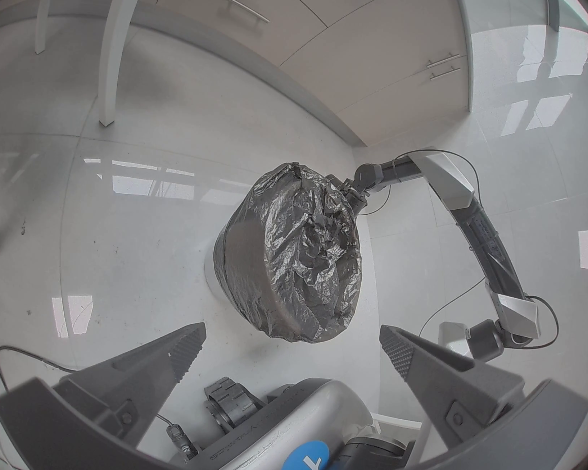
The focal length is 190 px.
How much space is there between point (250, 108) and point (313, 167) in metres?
0.346

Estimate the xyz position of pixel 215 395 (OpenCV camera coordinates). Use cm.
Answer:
(-14.0, 29.0, 25.4)

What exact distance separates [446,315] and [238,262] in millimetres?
1132

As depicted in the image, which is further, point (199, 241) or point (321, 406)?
point (199, 241)

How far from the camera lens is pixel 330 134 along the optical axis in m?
0.992

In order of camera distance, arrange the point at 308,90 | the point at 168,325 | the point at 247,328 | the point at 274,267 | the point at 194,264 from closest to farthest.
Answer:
the point at 274,267, the point at 168,325, the point at 194,264, the point at 247,328, the point at 308,90

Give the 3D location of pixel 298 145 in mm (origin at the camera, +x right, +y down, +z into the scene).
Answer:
(20, -369, 719)

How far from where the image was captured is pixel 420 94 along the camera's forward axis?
24.92 inches

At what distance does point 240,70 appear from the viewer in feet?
1.784

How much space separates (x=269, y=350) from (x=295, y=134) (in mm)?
778

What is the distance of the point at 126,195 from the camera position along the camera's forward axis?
0.271m

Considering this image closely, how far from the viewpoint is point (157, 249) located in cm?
30.4

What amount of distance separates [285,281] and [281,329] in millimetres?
57

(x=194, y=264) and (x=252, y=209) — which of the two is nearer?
(x=252, y=209)

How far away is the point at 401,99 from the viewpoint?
681 mm

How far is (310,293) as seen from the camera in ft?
0.667

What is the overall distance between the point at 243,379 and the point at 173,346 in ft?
1.415

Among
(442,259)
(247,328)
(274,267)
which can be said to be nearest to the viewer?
(274,267)

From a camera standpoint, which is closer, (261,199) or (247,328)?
(261,199)

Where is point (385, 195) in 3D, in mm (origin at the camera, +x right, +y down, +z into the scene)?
(545, -236, 1039)

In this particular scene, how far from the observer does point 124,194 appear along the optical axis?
26.8cm

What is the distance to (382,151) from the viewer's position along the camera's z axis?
1.039 meters

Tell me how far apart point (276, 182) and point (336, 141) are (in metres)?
0.968
